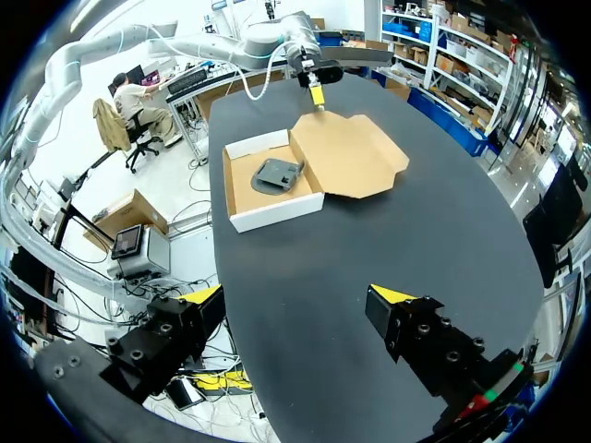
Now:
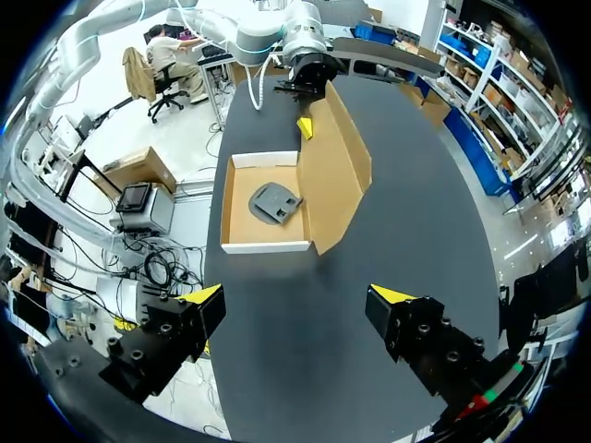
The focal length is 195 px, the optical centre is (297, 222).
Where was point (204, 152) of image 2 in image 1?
[188, 189]
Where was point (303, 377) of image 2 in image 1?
[369, 352]
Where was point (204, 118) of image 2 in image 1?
[181, 158]
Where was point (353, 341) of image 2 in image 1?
[407, 286]
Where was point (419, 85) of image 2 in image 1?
[376, 77]
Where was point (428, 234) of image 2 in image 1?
[431, 172]
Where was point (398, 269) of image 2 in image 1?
[419, 205]
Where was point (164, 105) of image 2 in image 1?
[140, 154]
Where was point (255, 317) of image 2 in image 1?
[288, 293]
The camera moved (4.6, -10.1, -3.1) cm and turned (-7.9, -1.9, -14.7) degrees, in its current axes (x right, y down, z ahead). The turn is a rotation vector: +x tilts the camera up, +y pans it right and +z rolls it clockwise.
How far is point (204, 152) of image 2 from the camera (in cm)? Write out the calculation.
Match in image 1: (188, 189)
Lens distortion: too large to triangulate
Depth by eye ≈ 144.5 cm
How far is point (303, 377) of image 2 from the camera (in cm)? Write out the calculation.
Match in image 1: (369, 352)
Lens distortion: too large to triangulate
Depth by eye ≈ 24.2 cm
